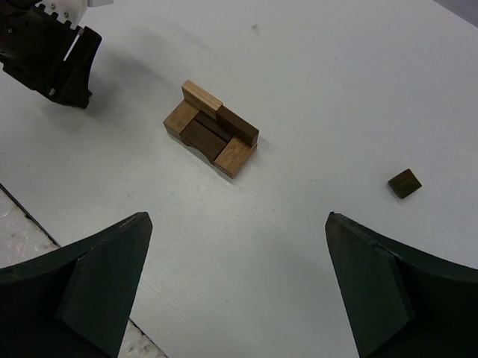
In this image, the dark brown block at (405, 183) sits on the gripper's right.
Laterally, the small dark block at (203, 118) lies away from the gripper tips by 5 centimeters left.
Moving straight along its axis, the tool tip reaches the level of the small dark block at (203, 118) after 24 centimeters.
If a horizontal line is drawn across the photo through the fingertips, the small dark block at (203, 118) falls above it.
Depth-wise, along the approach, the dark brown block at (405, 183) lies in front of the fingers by 17 centimeters.
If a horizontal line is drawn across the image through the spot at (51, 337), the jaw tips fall above it.
